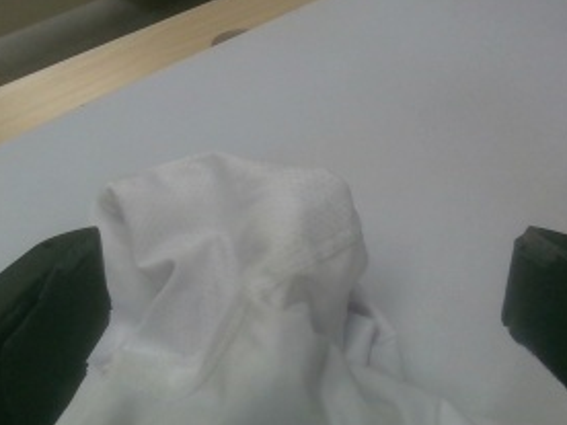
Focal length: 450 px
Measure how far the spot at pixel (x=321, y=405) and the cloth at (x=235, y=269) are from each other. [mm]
45 millimeters or so.
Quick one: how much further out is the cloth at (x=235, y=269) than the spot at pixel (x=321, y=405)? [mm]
The cloth at (x=235, y=269) sits 22 millimeters further back.
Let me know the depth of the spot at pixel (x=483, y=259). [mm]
215 millimeters or so.
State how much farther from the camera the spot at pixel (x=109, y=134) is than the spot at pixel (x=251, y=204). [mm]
That's about 126 millimeters.
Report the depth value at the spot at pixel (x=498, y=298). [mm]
Roughly 201 millimeters.
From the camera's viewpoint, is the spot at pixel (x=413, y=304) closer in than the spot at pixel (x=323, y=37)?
yes
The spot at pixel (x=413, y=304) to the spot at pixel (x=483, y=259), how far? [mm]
They're about 45 millimeters apart.
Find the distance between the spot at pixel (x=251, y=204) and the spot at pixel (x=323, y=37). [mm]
About 250 millimeters, straight-line.
